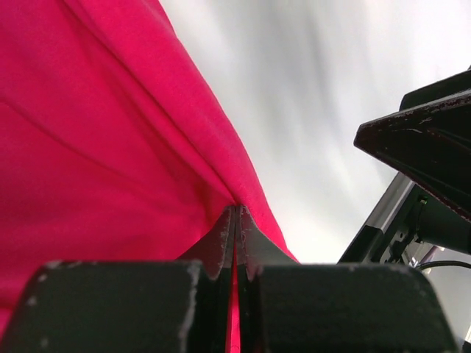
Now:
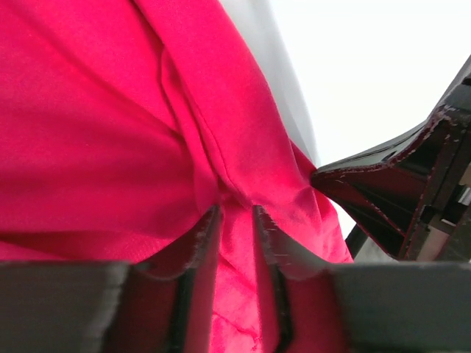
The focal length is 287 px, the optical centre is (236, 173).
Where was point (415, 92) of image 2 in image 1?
hidden
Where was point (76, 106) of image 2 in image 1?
[49, 166]
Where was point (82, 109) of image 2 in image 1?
[55, 168]
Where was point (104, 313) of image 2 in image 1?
on the gripper
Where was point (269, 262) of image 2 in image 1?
on the gripper
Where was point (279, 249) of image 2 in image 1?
on the gripper
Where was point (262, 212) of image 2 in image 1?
on the gripper
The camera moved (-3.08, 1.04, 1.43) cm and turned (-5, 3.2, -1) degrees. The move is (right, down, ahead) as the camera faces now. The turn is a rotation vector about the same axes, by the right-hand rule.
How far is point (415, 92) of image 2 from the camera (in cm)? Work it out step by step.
Match in image 1: hidden, so can't triangulate
Depth: about 30.5 cm
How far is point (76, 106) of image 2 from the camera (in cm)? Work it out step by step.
Match in image 1: (49, 166)
Lens distortion: small
With the camera's turn undone = (49, 166) rotated by (5, -3.2, 1) degrees = (24, 136)
Shift in x = 24 - 76 = -52 px
Pixels from centre = 24 - 236 = -212 px
Depth = (focal length * move right - pixels from centre * move ahead) / shift = (287 * (-3.08) - (-212) * 1.43) / (-52) = (-883.96 - (-303.16)) / (-52) = -580.8 / (-52) = 11.2 cm
